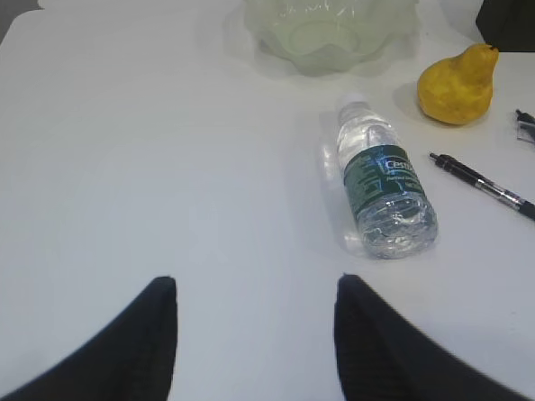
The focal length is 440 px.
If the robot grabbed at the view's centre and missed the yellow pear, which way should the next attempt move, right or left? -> right
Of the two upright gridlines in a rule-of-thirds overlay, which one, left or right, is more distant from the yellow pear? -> left
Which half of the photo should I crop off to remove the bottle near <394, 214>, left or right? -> right
